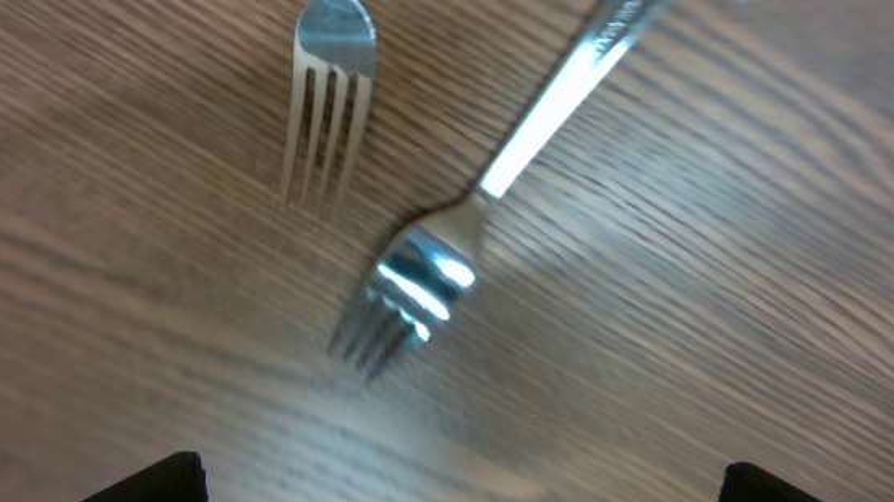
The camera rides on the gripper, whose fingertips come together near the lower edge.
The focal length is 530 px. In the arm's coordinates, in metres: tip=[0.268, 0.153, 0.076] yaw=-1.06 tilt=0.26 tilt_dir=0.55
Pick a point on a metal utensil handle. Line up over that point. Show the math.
Metal utensil handle: at (613, 33)
Spot straight below the gripper: (464, 345)
Gap right in the image ≈ 0.044 m
Gap up in the image ≈ 0.098 m
Image right, in the arm's axes = (cos(yaw), sin(yaw)) = (cos(-1.06), sin(-1.06)) = (0.489, -0.872)
Image up, in the arm's axes = (-sin(yaw), cos(yaw)) = (0.872, 0.489)
Move = gap right × image right + gap up × image up = 0.044 × (0.489, -0.872) + 0.098 × (0.872, 0.489) = (0.107, 0.010) m
Goal = tip + move = (0.268, 0.153) + (0.107, 0.010) = (0.375, 0.163) m
Length of the move = √(0.107² + 0.010²) = 0.107 m
Lined up before moving (within 0.02 m)? 0.107 ≥ 0.02, so no
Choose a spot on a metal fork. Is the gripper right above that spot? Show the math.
Metal fork: at (421, 277)
Spot straight below the gripper: (464, 345)
Gap right in the image ≈ -0.015 m
Gap up in the image ≈ 0.023 m
Image right, in the arm's axes = (cos(yaw), sin(yaw)) = (cos(-1.06), sin(-1.06)) = (0.489, -0.872)
Image up, in the arm's axes = (-sin(yaw), cos(yaw)) = (0.872, 0.489)
Move = gap right × image right + gap up × image up = -0.015 × (0.489, -0.872) + 0.023 × (0.872, 0.489) = (0.013, 0.024) m
Goal = tip + move = (0.268, 0.153) + (0.013, 0.024) = (0.281, 0.177) m
Length of the move = √(0.013² + 0.024²) = 0.027 m
Lined up (within 0.02 m)? 0.027 ≥ 0.02, so no
